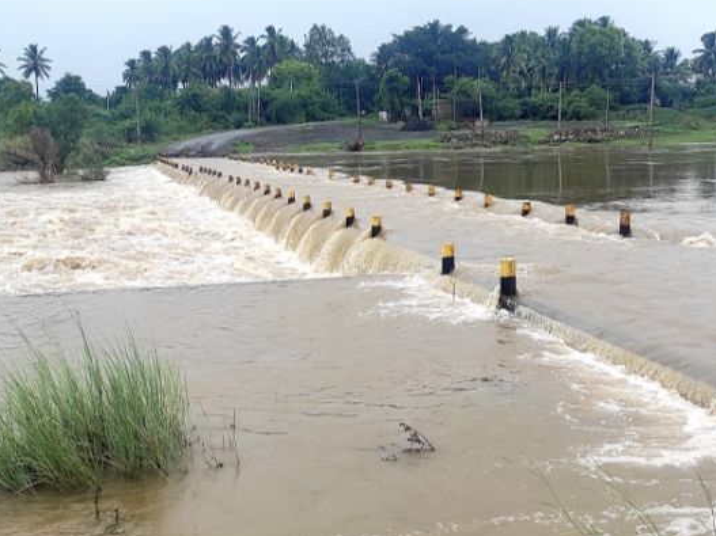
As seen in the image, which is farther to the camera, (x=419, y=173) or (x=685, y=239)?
(x=419, y=173)

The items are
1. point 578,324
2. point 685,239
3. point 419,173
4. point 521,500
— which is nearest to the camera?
point 521,500

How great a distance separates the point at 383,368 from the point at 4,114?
7065cm

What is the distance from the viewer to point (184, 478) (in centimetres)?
701

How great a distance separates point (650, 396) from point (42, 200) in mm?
33935

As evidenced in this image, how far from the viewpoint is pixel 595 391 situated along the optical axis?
28.6 ft

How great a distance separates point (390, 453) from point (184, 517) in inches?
66.0

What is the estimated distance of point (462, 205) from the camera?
2470 cm

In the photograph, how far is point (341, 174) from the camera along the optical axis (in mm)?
40432

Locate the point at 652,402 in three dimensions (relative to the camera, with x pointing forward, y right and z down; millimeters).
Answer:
(8345, 2381, 1085)

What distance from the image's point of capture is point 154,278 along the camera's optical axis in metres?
18.3

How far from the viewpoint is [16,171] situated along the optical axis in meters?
63.5

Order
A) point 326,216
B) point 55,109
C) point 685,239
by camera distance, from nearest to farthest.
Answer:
point 685,239
point 326,216
point 55,109

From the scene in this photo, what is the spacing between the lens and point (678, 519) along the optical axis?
5.85 metres

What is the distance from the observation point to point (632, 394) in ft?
28.2

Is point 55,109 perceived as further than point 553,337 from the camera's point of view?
Yes

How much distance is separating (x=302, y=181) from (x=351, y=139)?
4039 cm

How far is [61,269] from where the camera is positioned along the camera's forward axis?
19.2m

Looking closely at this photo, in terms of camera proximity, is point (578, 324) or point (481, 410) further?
point (578, 324)

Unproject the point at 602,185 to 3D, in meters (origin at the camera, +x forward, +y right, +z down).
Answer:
(34.51, 8.19, -2.77)

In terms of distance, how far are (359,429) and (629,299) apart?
521cm

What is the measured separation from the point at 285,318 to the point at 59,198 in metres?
29.0

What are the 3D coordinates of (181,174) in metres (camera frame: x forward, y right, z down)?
(48.69, -8.17, -4.36)
